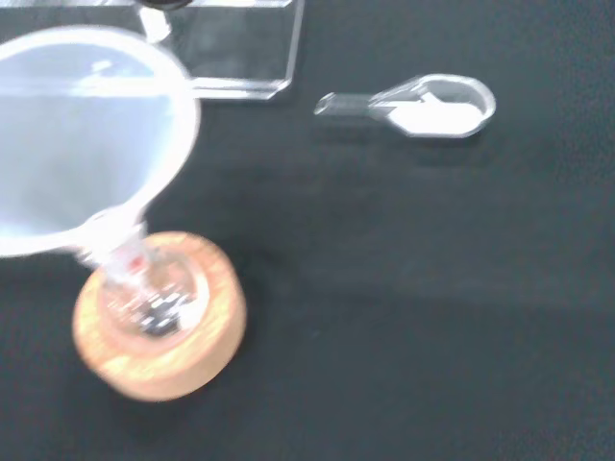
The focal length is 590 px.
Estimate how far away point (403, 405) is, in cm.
28.5
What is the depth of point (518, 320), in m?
0.303
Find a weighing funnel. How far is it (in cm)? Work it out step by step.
Pixel: (432, 108)
Edge pixels: (316, 106), (495, 106)
Span in pixels = 495 - 316 = 179 px
Physical span: about 11.2 cm
Depth = focal length * physical span / span in pixels = 590 * 11.2 / 179 = 36.9 cm
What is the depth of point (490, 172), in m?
0.350
